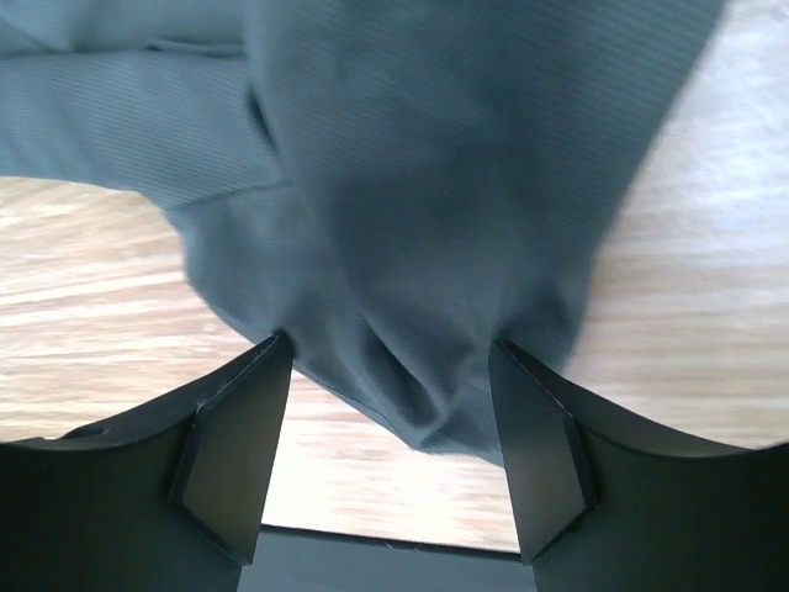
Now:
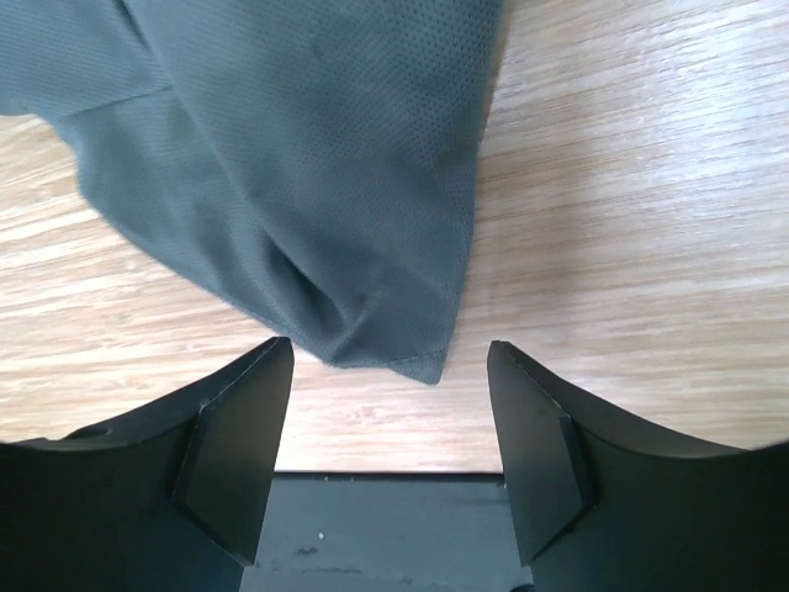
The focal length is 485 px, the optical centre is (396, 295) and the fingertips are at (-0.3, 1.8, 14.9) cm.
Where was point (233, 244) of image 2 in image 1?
[331, 332]
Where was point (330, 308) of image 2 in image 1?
[423, 394]
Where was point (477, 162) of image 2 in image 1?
[595, 268]
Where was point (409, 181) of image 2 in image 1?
[520, 282]
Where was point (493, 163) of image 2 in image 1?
[614, 270]
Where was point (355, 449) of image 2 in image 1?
[425, 521]
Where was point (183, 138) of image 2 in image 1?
[294, 231]
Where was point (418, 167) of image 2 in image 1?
[532, 270]
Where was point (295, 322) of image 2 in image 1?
[385, 406]
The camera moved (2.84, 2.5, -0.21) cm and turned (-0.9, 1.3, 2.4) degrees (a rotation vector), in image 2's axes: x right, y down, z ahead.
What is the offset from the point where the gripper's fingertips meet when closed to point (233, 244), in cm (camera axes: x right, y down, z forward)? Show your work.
Same point in image 1: (331, 332)
Lens distortion: small
With the camera's turn undone = (331, 332) rotated by (0.9, -1.3, -2.4) degrees = (321, 327)
Disparity in x = 321 − 233 = 88 px
Pixels from centre = 321 − 396 = -75 px
Depth = (focal length × move right − pixels from centre × move ahead) / disparity = (485 × 2.84 − (-75) × (-0.21)) / 88 = (1377.4 − 15.75) / 88 = 1361.65 / 88 = 15.5 cm
Right of the camera = (x − centre x) × depth / focal length = (233 − 396) × 15.5 / 485 = -5.2 cm
Down from the camera = (y − centre y) × depth / focal length = (244 − 295) × 15.5 / 485 = -1.6 cm
Offset = (right, down, depth) − fingertips = (-5.2, -1.6, 15.5) − (-0.3, 1.8, 14.9) = (-4.9, -3.4, 0.6) cm
Between the fingers? no
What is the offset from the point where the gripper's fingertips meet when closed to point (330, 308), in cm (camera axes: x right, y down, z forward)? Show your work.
Same point in image 1: (423, 394)
Lens distortion: small
With the camera's turn undone = (423, 394) rotated by (0.9, -1.3, -2.4) degrees = (416, 385)
Disparity in x = 416 − 330 = 86 px
Pixels from centre = 416 − 396 = 20 px
Depth = (focal length × move right − pixels from centre × move ahead) / disparity = (485 × 2.84 − 20 × (-0.21)) / 86 = (1377.4 − (-4.2)) / 86 = 1381.6 / 86 = 16.1 cm
Right of the camera = (x − centre x) × depth / focal length = (330 − 396) × 16.1 / 485 = -2.2 cm
Down from the camera = (y − centre y) × depth / focal length = (308 − 295) × 16.1 / 485 = 0.4 cm
Offset = (right, down, depth) − fingertips = (-2.2, 0.4, 16.1) − (-0.3, 1.8, 14.9) = (-1.9, -1.4, 1.2) cm
Between the fingers? no
